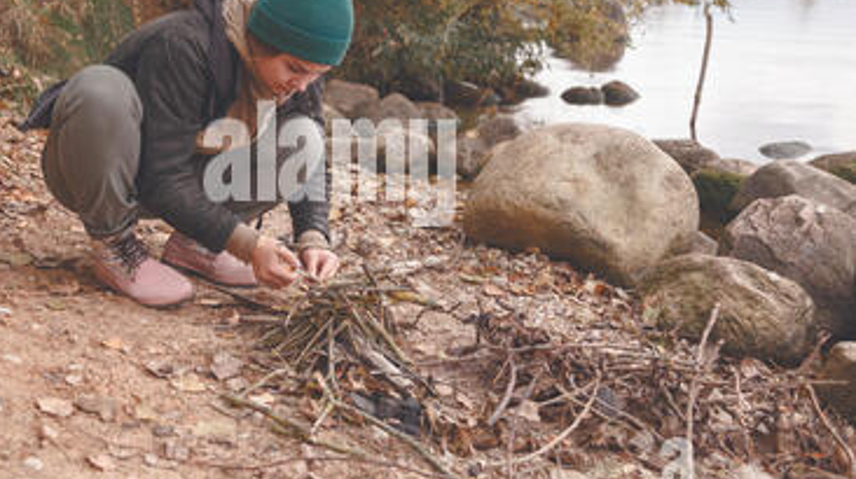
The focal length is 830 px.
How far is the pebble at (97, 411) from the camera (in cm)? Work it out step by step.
Edges: (76, 400), (115, 419)
True size ≈ 11.0 cm
Size in the image = √((115 - 76)² + (419 - 400)²) = 43 px
Distance = focal length × true size / size in the image = 830 × 11.0 / 43 = 212.3 cm
